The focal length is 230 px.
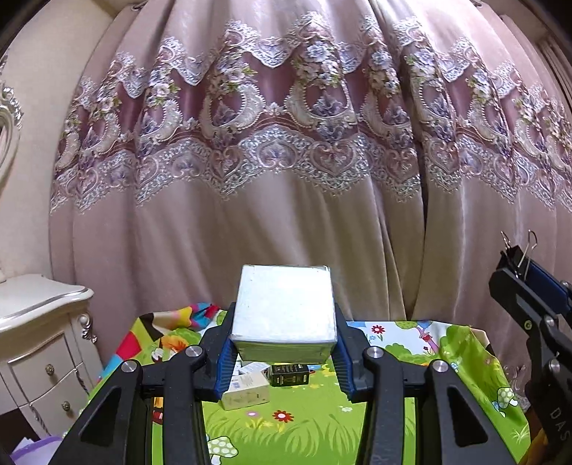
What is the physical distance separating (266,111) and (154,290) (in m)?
0.63

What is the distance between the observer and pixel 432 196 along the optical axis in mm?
529

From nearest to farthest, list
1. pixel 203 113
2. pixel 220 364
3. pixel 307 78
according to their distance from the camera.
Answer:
1. pixel 220 364
2. pixel 307 78
3. pixel 203 113

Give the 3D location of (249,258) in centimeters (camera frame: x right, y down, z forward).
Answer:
(-10.5, 7.4, 63.8)

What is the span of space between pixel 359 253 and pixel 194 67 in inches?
33.42

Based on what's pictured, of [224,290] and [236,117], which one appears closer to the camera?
[236,117]

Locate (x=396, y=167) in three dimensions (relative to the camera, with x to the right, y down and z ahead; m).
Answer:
(0.305, -0.184, 0.559)

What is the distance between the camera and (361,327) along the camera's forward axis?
64.9 cm

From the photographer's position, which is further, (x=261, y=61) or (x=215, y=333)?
(x=261, y=61)

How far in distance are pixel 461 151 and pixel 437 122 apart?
15.2 cm

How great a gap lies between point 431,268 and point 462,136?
1.449ft

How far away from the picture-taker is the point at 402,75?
20.43 inches

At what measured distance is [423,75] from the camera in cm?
45.6

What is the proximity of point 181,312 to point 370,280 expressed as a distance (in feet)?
1.79

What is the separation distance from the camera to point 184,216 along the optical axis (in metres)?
0.65

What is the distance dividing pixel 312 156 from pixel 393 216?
0.28 metres

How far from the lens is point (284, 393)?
0.40m

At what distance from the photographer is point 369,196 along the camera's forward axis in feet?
1.90

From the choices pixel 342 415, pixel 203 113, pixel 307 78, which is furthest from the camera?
pixel 203 113

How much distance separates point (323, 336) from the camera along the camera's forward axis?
0.277 ft

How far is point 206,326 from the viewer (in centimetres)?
64.8

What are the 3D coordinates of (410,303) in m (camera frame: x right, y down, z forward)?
(0.406, 0.223, 0.637)

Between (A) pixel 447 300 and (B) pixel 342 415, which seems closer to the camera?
(B) pixel 342 415
